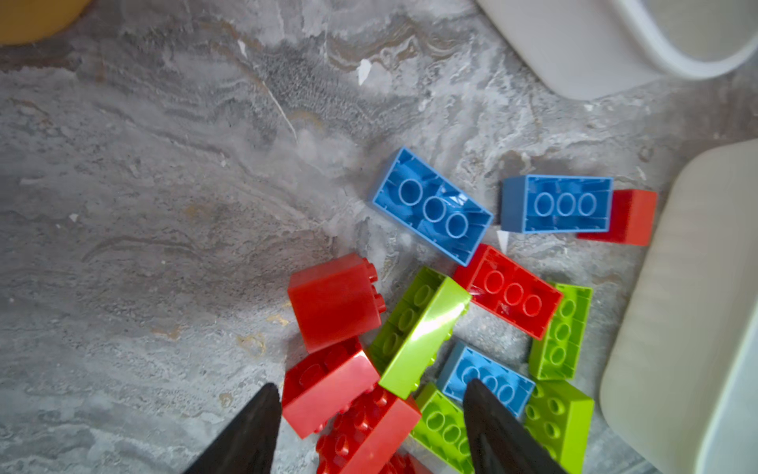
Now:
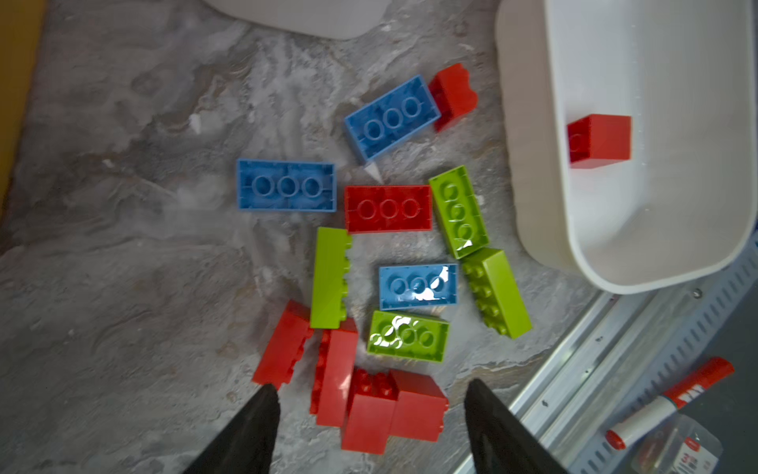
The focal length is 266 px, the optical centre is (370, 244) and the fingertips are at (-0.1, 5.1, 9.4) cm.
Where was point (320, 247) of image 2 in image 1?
[437, 300]
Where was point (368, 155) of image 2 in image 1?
[526, 228]
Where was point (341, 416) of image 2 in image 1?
out of view
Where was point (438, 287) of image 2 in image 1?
[504, 396]
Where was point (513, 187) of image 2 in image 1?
[620, 336]
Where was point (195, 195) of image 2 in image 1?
[317, 148]
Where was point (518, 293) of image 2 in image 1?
[585, 452]
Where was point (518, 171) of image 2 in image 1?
[637, 327]
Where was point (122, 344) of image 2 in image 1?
[130, 268]
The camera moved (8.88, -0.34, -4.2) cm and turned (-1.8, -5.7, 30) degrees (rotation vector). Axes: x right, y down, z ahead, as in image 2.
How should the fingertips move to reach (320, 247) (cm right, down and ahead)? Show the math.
In image 1: (437, 300)
Lens distortion: small
With the camera's turn undone = (437, 300) rotated by (1.8, 5.7, -30) degrees = (482, 244)
Parallax in x = 482 - 320 = 162 px
Pixels from centre = 482 - 370 = 112 px
Depth = (focal length * move right - pixels from centre * move ahead) / parallax = (266 * 8.88 - 112 * (-4.2)) / 162 = (2362.08 - (-470.4)) / 162 = 2832.48 / 162 = 17.5 cm
Right of the camera = (x - centre x) * depth / focal length = (320 - 370) * 17.5 / 266 = -3.3 cm
Down from the camera = (y - centre y) * depth / focal length = (247 - 244) * 17.5 / 266 = 0.2 cm
From the fingertips = (right, down, depth) - fingertips = (-3.3, 0.2, 17.5) - (-0.1, 5.1, 9.4) = (-3.2, -4.9, 8.1) cm
Between the fingers? no
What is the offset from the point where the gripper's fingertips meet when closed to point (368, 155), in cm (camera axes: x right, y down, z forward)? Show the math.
In image 1: (526, 228)
Lens distortion: small
With the camera's turn undone = (526, 228) rotated by (1.8, 5.7, -30) degrees = (530, 130)
Parallax in x = 530 - 368 = 162 px
Pixels from centre = 530 - 370 = 160 px
Depth = (focal length * move right - pixels from centre * move ahead) / parallax = (266 * 8.88 - 160 * (-4.2)) / 162 = (2362.08 - (-672)) / 162 = 3034.08 / 162 = 18.7 cm
Right of the camera ≈ -0.1 cm
Down from the camera ≈ -5.8 cm
From the fingertips = (right, down, depth) - fingertips = (-0.1, -5.8, 18.7) - (-0.1, 5.1, 9.4) = (0.0, -10.9, 9.3) cm
Between the fingers? no
